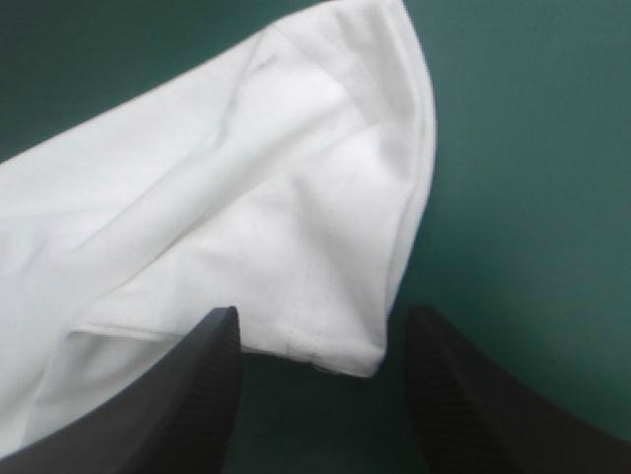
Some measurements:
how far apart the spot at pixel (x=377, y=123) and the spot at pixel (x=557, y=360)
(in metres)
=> 0.076
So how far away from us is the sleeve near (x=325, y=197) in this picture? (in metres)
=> 0.128
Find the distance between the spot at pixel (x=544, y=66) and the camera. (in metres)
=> 0.129
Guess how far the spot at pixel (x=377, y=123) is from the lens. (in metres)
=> 0.135
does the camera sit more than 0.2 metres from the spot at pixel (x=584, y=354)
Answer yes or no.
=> No.
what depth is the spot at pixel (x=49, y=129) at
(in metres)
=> 0.165
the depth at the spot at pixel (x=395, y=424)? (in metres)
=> 0.131
